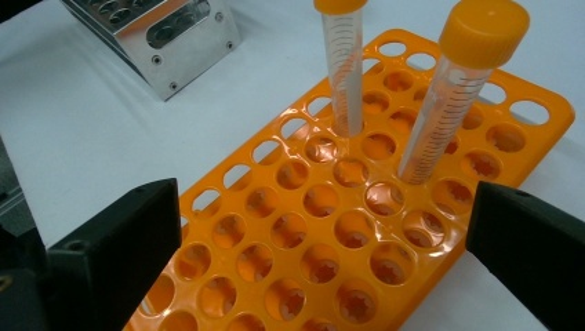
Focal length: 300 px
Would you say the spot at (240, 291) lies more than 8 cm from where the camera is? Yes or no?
yes
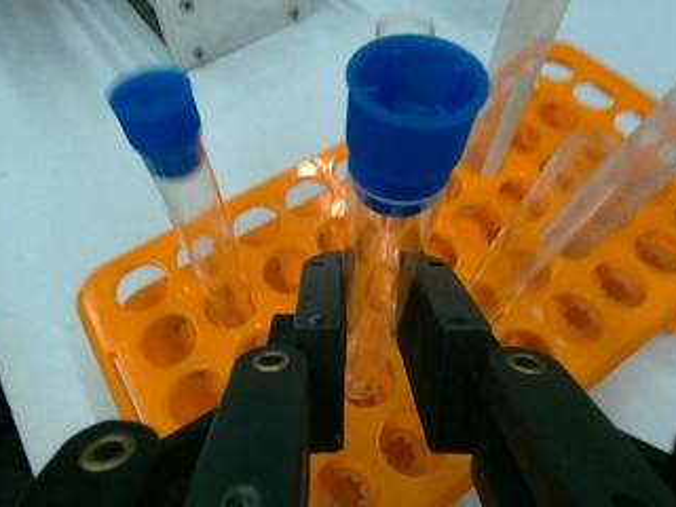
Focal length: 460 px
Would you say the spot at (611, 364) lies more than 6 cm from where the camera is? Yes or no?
yes
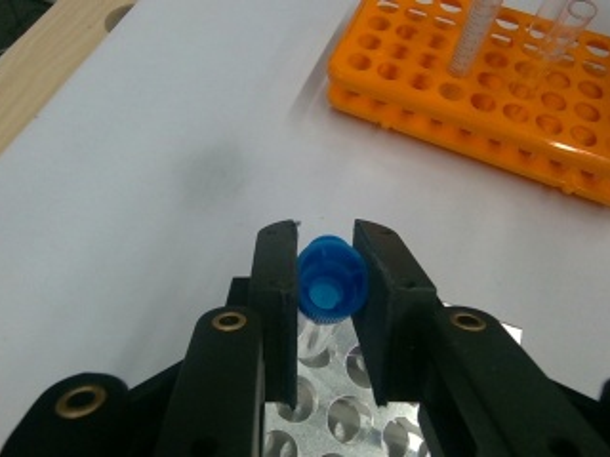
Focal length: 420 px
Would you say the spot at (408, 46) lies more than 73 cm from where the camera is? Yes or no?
no
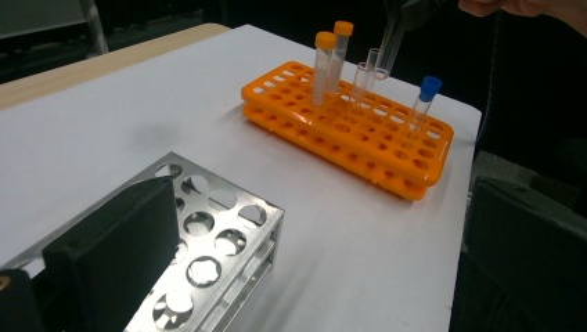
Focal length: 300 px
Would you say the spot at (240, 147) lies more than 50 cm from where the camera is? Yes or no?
no
